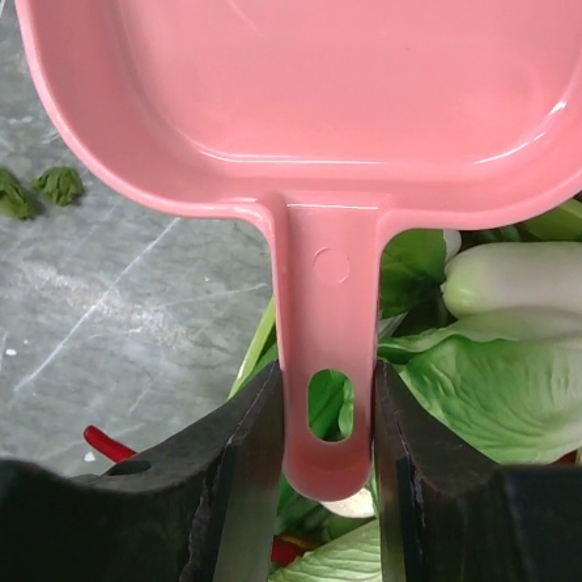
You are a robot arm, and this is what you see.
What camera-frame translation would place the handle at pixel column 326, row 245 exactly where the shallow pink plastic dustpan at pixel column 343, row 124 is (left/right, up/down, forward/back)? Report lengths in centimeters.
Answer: right by 0.4, up by 3.2, forward by 0.9
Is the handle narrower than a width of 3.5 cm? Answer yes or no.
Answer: yes
